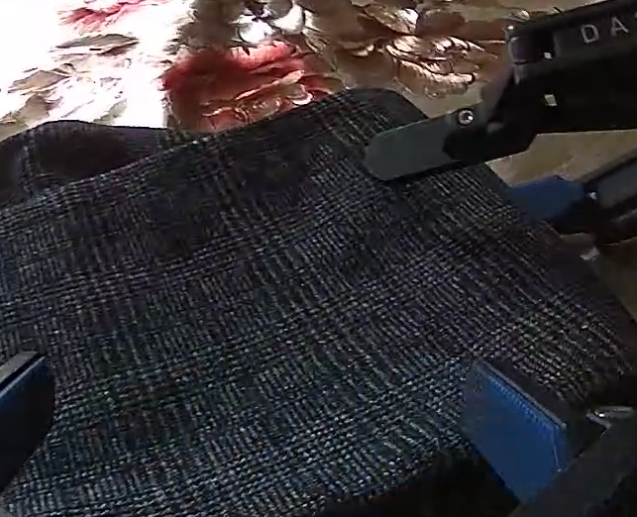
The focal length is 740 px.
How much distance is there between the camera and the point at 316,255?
0.247 m

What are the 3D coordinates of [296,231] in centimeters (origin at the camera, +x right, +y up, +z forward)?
(-0.8, 0.9, 25.7)

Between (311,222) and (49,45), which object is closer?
(311,222)

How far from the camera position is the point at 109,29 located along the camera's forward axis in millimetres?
437

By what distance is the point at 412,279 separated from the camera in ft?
0.768

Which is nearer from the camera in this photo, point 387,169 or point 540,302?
point 540,302

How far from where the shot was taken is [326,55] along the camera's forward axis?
1.363 ft

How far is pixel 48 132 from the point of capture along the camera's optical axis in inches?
11.91

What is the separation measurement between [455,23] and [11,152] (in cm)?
29.2

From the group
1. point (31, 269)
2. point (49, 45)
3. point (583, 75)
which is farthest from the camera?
point (49, 45)

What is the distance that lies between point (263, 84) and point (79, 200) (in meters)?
0.150

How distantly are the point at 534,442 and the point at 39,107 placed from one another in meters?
0.328

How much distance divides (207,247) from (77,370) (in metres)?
0.064

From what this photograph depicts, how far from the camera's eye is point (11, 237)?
0.259m

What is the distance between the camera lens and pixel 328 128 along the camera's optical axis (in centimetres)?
29.6

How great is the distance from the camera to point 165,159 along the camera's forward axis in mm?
283

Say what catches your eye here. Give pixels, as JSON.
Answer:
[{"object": "pants", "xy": [152, 298]}]

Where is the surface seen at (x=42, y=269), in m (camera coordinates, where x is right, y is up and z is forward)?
(-0.096, -0.005, 0.246)
